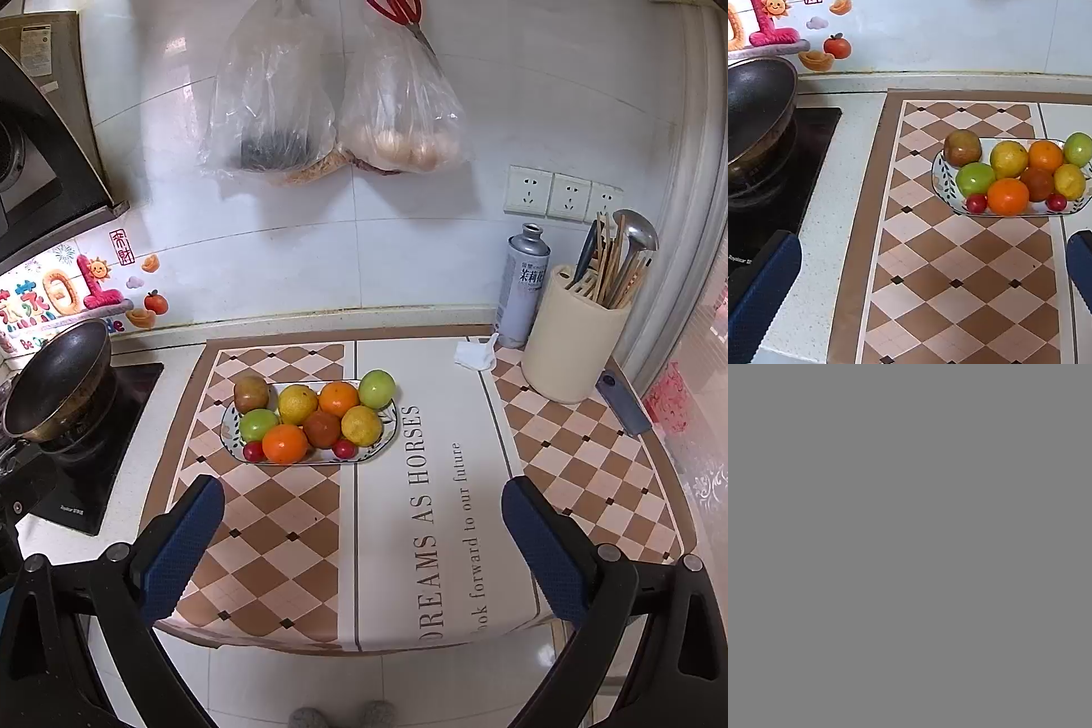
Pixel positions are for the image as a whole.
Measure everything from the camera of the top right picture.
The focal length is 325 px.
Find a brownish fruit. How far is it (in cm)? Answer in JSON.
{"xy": [962, 148], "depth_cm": 50.7}
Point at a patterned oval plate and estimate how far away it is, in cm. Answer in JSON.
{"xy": [1080, 199], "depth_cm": 47.8}
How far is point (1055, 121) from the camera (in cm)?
62.7
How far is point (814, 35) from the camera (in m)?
0.631
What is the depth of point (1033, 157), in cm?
50.9
